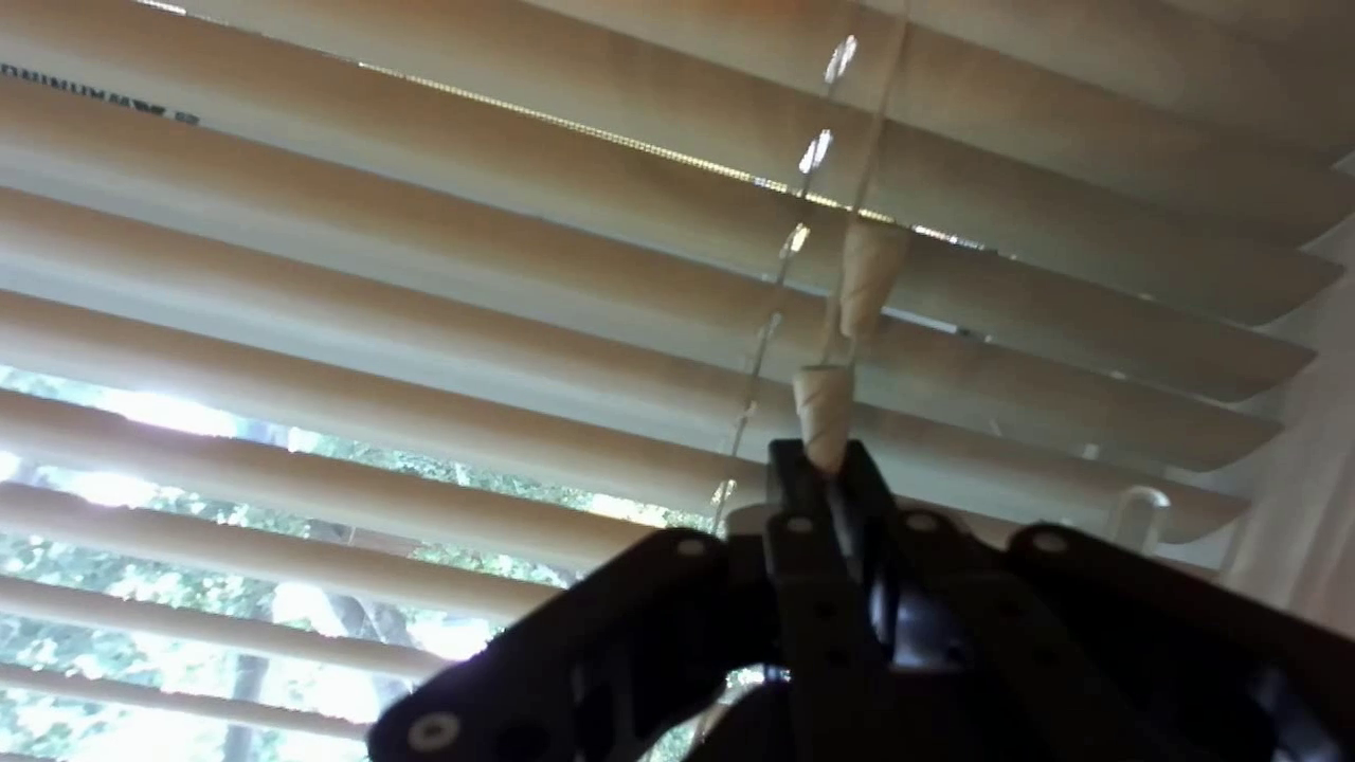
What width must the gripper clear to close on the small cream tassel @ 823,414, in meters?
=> 0.011 meters.
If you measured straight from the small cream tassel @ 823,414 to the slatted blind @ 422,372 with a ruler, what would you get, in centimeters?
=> 8.8 centimeters.
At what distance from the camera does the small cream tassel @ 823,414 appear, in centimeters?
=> 15.9 centimeters.
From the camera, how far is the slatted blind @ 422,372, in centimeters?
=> 17.4 centimeters.
